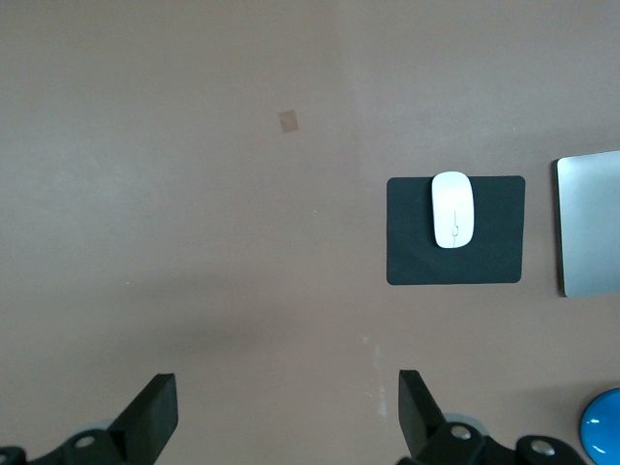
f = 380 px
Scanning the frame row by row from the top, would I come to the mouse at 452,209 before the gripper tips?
Yes.
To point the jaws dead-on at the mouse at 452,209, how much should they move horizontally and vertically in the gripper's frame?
21.2 cm to the right, 6.8 cm up.
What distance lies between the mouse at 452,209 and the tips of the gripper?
44.5 cm.
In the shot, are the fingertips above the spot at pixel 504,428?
Yes.
